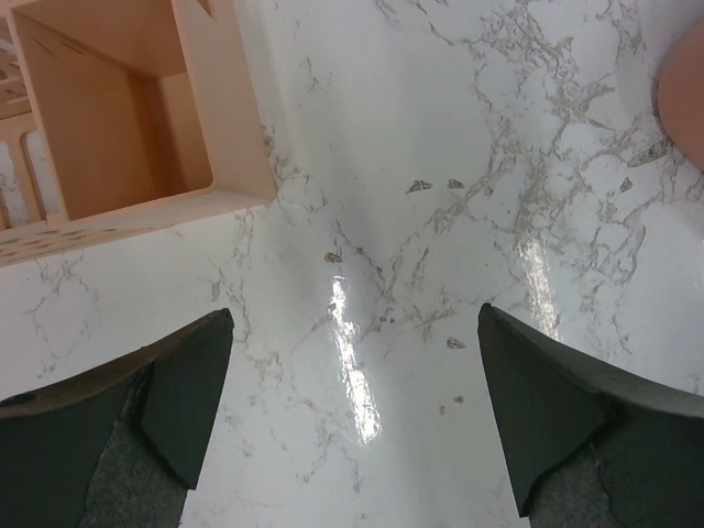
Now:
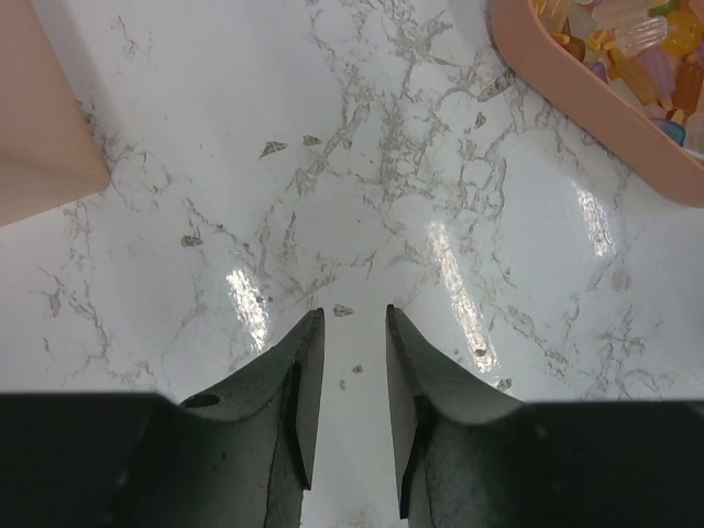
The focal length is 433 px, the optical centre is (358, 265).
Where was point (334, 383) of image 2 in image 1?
[435, 407]
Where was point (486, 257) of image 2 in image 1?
[606, 320]
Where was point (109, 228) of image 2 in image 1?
[268, 235]
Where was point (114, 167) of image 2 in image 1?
[281, 185]
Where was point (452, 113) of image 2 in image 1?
[598, 175]
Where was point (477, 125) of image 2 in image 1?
[622, 190]
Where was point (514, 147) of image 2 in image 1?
[657, 216]
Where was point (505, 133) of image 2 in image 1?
[650, 201]
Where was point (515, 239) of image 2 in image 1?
[640, 307]
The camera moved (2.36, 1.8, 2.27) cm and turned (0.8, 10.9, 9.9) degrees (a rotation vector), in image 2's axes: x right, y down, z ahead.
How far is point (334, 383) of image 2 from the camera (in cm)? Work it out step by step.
Match in image 1: (435, 407)
Lens distortion: small
Corrected for the turn = (435, 407) rotated by (-0.8, -10.9, -9.9) degrees = (376, 403)
Shift in x = 376 - 334 = 42 px
Pixels from centre = 376 - 358 = 18 px
Depth = (focal length * move right - pixels from centre * move ahead) / shift = (433 * 2.36 - 18 * 2.27) / 42 = (1021.88 - 40.86) / 42 = 981.02 / 42 = 23.4 cm
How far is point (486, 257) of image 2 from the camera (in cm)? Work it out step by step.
Match in image 1: (606, 320)
Lens distortion: small
Corrected for the turn = (606, 320) rotated by (-0.8, -10.9, -9.9) degrees = (512, 288)
Shift in y = 288 - 257 = 31 px
Pixels from centre = 288 - 265 = 23 px
Depth = (focal length * move down - pixels from centre * move ahead) / shift = (433 * 1.8 - 23 * 2.27) / 31 = (779.4 - 52.21) / 31 = 727.19 / 31 = 23.5 cm
